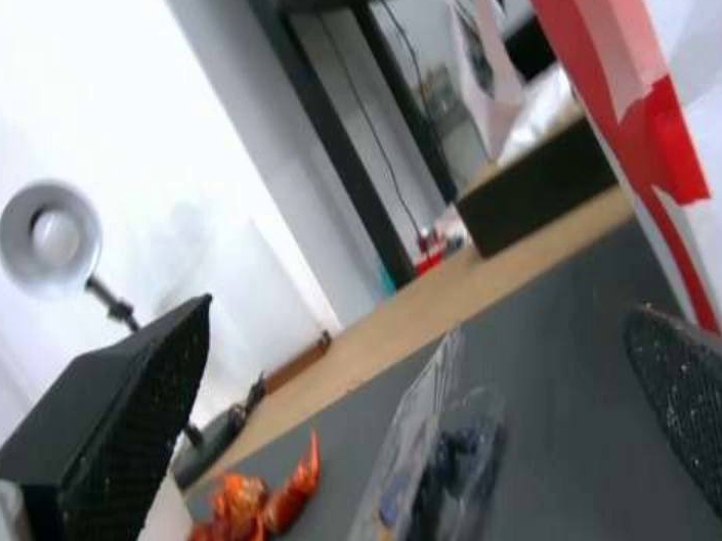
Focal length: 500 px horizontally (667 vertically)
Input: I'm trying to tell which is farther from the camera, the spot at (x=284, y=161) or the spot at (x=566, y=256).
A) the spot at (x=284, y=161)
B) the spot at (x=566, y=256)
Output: A)
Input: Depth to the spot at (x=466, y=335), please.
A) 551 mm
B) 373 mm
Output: A)
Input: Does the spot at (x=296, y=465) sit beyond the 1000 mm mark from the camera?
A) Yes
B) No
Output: B)
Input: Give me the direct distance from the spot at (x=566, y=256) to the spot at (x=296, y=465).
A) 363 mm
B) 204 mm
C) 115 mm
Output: A)
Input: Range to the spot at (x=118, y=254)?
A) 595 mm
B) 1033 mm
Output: B)
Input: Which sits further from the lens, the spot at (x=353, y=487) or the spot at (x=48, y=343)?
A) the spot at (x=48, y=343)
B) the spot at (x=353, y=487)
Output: A)
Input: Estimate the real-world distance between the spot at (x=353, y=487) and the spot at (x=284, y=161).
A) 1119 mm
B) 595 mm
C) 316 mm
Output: B)
